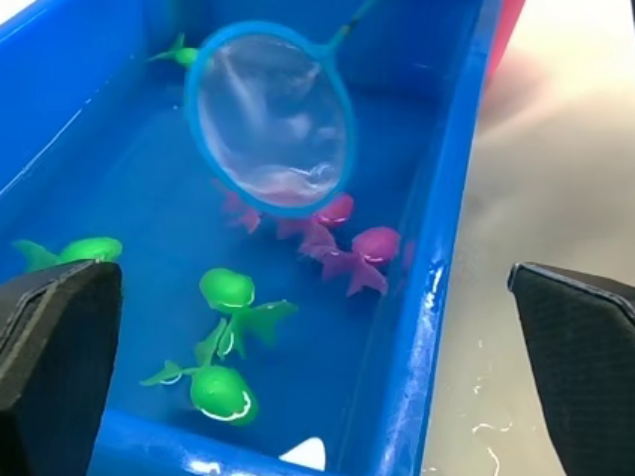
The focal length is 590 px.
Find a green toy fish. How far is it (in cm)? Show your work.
Location: (101, 247)
Endpoints: (25, 255), (122, 252)
Size in pixels = √((122 - 25)² + (255 - 252)²) = 97 px
Actual size ≈ 3.7 cm
Depth = focal length × actual size / size in pixels = 590 × 3.7 / 97 = 22.5 cm
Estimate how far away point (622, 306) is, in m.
0.07
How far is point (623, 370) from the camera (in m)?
0.07
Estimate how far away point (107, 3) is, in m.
0.27
